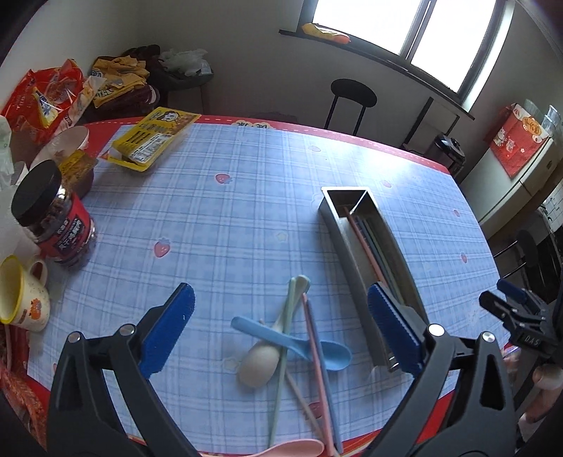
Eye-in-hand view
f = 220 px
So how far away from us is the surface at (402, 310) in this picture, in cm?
~7.8 cm

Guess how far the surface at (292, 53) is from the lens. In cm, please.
~86.6 cm

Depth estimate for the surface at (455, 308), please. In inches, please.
~11.8 in

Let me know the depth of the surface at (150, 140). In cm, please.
~32.8 cm

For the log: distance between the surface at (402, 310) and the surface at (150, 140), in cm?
~43.5 cm

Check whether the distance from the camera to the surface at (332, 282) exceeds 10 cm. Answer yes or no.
yes

